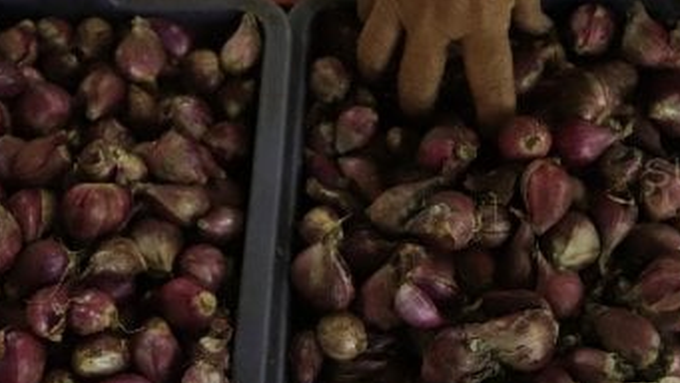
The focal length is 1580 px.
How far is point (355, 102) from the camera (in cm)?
77.3
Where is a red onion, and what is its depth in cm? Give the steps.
Pixel: (489, 350)
Edges: (421, 370), (557, 328)
Span in pixels = √((557 - 421)² + (370 - 328)²) = 142 px
Physical span ≈ 6.0 cm
Depth = focal length × physical span / span in pixels = 1580 × 6.0 / 142 = 66.8 cm
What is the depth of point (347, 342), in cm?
69.4
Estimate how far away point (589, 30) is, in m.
0.776
